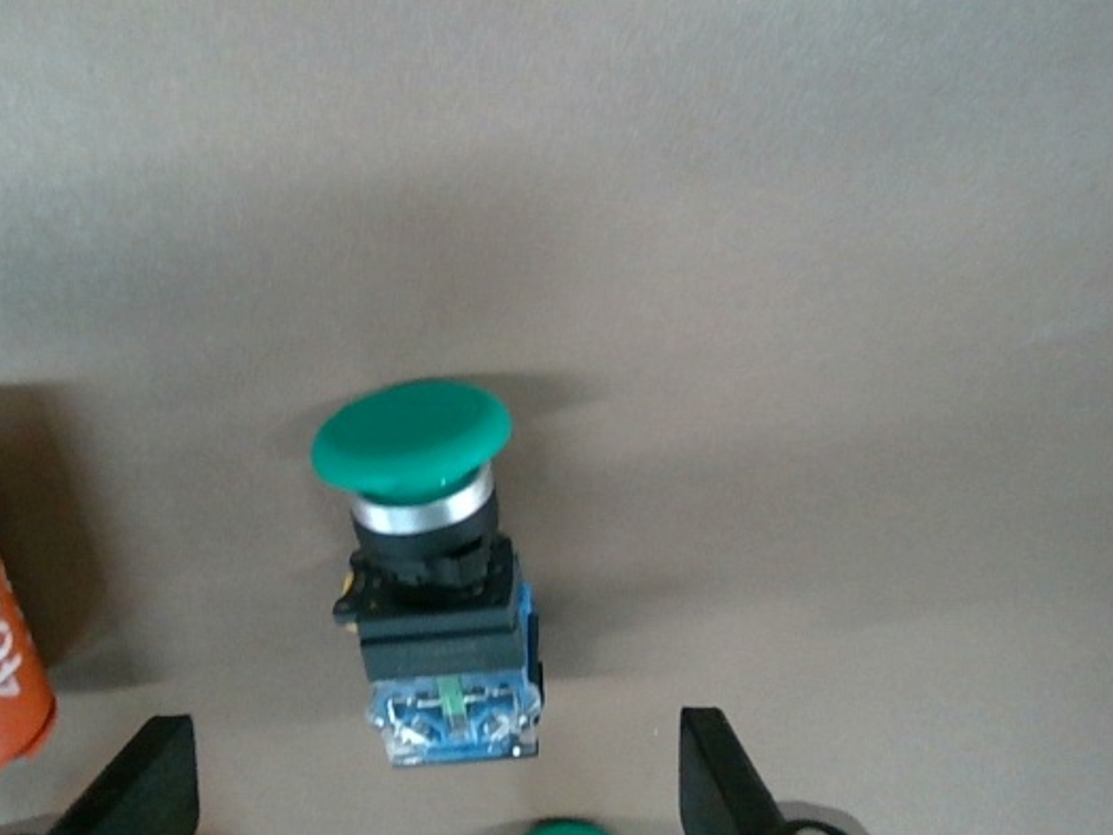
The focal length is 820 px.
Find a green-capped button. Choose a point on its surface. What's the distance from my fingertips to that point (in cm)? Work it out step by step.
Where the fingertips would meet: pixel (442, 730), depth ≈ 16.4 cm
Green-capped button: pixel (405, 443), depth ≈ 15.3 cm
Ahead = object depth − fingertip depth = 15.3 − 16.4 = -1.1 cm
Right of the fingertips ≈ -0.6 cm
Down from the fingertips ≈ -5.8 cm
Total distance = √(ahead² + right² + down²) = √((-1.1)² + (-0.6)² + (-5.8)²) = 5.9 cm
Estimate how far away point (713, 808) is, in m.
0.125
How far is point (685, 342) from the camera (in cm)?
16.9
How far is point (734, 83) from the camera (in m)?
0.151
